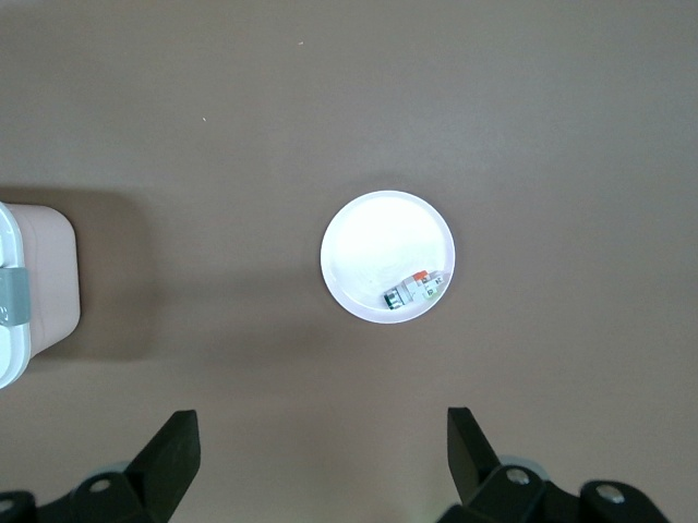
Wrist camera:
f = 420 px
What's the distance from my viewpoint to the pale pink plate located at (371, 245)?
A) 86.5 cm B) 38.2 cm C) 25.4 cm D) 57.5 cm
D
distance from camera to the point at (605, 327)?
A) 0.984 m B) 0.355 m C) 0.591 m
C
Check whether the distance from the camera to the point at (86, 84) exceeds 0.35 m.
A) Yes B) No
A
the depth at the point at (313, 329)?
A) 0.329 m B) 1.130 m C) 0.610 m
C
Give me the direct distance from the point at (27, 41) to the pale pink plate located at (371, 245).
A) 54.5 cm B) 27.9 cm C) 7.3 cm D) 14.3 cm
A
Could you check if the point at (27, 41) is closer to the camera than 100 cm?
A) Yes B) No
A
